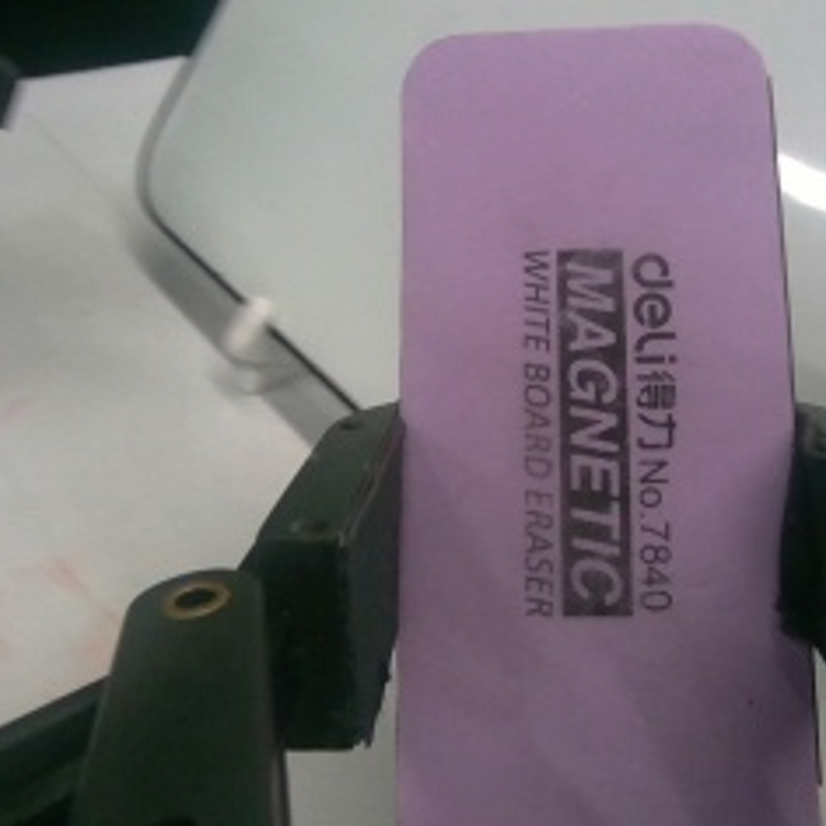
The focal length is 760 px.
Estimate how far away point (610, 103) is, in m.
0.094
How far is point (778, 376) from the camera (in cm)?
9.4
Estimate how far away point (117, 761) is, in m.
0.048
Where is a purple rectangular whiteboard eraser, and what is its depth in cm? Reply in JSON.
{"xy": [607, 722], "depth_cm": 8.7}
